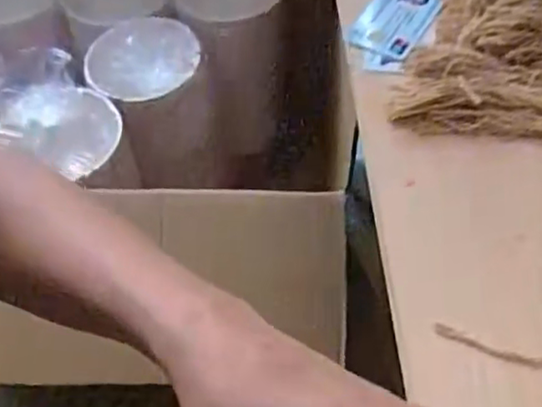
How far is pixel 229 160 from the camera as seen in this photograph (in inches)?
41.60

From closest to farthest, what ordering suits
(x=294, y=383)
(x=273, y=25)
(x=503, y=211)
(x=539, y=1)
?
(x=294, y=383)
(x=503, y=211)
(x=539, y=1)
(x=273, y=25)

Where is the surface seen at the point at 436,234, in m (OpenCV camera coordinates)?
(0.109, 0.021, 0.427)

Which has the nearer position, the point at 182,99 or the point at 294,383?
the point at 294,383

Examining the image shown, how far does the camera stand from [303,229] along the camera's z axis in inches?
23.16

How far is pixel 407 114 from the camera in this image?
0.459 metres

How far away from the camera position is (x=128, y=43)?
0.936 meters

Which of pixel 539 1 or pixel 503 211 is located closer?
pixel 503 211

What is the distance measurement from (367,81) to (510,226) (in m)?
0.156

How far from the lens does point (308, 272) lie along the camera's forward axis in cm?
57.3

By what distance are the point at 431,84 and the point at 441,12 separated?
0.310ft

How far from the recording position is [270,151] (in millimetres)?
1028

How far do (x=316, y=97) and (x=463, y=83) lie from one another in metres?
0.514

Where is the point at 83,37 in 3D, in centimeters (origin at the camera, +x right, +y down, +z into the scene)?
(-29.5, -26.0, 101.8)

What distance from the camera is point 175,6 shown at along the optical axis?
39.60 inches

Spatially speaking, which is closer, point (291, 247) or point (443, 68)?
point (443, 68)

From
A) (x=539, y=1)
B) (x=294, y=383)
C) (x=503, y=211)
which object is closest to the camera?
(x=294, y=383)

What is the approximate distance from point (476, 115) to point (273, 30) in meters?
0.551

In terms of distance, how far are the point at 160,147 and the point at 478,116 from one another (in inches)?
26.90

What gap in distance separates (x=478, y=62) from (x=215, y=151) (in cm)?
62.6

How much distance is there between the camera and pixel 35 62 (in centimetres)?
97.4

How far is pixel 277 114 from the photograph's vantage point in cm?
100.4

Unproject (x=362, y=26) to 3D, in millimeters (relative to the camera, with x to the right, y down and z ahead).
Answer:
(73, -142, 526)
